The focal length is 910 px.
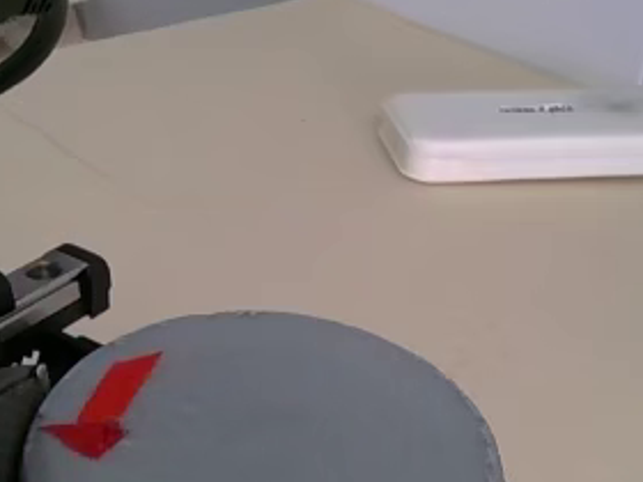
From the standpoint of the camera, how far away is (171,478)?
88 mm

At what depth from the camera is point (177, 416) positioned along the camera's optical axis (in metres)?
0.096

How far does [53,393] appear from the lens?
0.327 feet

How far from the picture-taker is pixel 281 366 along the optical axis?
10.6cm

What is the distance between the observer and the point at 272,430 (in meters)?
0.096

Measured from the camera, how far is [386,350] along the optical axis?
111 millimetres

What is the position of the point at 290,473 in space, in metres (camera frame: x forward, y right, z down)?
(0.090, -0.003, 0.024)

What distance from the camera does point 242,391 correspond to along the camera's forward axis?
10.1 cm

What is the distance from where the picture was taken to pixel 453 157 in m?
0.611

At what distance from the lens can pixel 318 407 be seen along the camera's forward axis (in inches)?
3.93
